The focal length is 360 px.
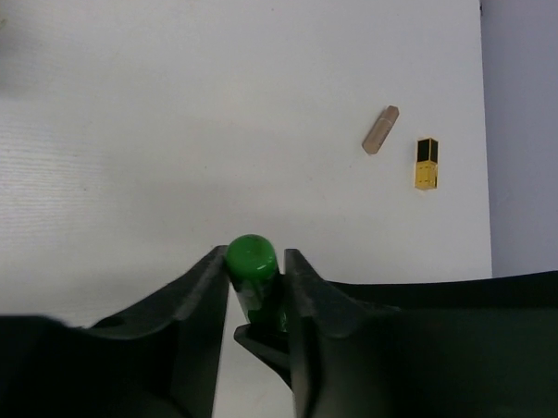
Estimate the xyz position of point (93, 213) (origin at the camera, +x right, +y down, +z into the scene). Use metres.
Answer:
(-0.144, 0.003, 0.275)

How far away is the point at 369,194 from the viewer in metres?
0.48

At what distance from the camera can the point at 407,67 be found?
548mm

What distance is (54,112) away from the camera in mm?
263

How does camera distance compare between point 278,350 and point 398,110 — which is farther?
point 398,110

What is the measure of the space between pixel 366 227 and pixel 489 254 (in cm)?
35.5

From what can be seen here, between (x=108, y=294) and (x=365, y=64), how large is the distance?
41.7 centimetres

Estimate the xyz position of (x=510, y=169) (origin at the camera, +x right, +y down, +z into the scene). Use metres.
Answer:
(0.459, -0.078, 0.721)

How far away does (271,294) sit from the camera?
0.434ft

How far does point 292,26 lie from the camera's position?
1.356ft

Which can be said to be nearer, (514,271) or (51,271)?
(51,271)

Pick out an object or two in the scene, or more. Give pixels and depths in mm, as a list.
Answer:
- loose gold-black tube (427,163): 535 mm
- tan stick (381,130): 473 mm

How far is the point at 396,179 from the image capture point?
1.685 ft

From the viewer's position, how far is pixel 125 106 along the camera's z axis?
0.29 metres

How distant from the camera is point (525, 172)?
701 mm

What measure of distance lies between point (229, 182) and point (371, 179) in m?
0.21

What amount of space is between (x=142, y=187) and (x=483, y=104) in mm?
677

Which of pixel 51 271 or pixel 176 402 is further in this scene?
pixel 51 271
